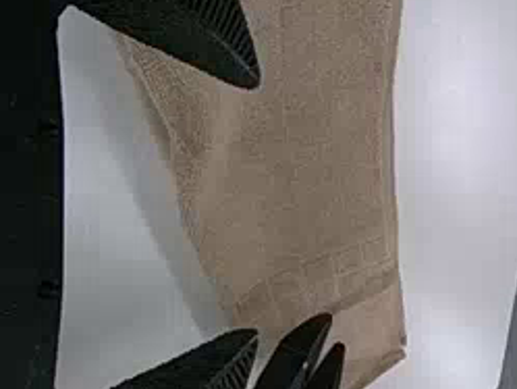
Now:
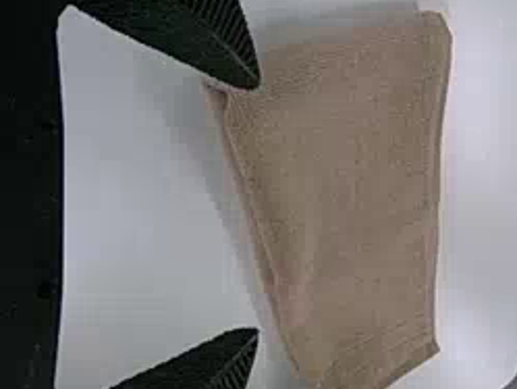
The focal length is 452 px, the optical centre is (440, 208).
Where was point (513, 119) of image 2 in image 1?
[479, 125]
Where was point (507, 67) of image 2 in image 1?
[470, 72]
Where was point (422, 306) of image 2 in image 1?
[390, 315]
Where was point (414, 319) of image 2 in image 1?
[382, 328]
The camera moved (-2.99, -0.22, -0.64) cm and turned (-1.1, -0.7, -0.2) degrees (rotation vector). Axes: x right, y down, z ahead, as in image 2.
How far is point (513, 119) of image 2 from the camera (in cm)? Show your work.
Same point in image 1: (479, 125)
Lens distortion: small
With the camera's turn undone = (479, 125) rotated by (1.1, 0.7, 0.2) degrees = (485, 116)
Disparity in x = 485 − 513 = -28 px
Pixels from centre = 485 − 440 = 45 px
Depth = (focal length × move right − pixels from centre × move ahead) / disparity = (452 × (-2.99) − 45 × (-0.64)) / (-28) = (-1351.48 − (-28.8)) / (-28) = -1322.68 / (-28) = 47.2 cm
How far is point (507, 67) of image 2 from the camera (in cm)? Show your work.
Same point in image 1: (470, 72)
Lens distortion: small
With the camera's turn undone = (470, 72) rotated by (1.1, 0.7, 0.2) degrees = (476, 62)
Disparity in x = 476 − 507 = -31 px
Pixels from centre = 476 − 440 = 36 px
Depth = (focal length × move right − pixels from centre × move ahead) / disparity = (452 × (-2.99) − 36 × (-0.64)) / (-31) = (-1351.48 − (-23.04)) / (-31) = -1328.44 / (-31) = 42.9 cm
